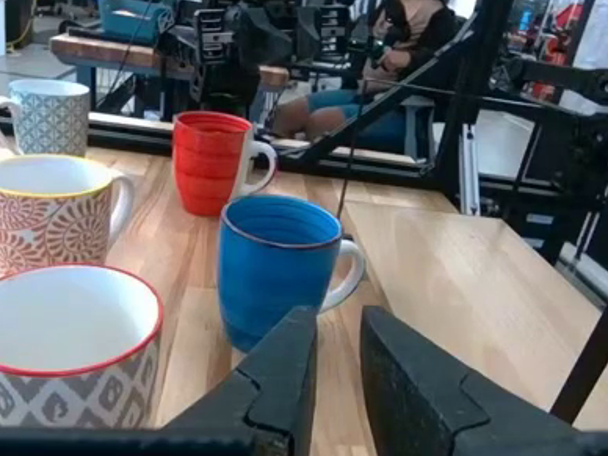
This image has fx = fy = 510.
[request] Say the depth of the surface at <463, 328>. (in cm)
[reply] Approximately 38.1 cm.
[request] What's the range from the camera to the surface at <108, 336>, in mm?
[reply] Looks like 257 mm.
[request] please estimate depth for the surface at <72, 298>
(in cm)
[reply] It's about 25.7 cm away.
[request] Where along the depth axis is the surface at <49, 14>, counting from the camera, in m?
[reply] It's about 4.992 m away.
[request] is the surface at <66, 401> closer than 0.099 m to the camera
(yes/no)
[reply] no
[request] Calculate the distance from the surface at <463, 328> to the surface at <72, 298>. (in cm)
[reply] Looks like 27.1 cm.
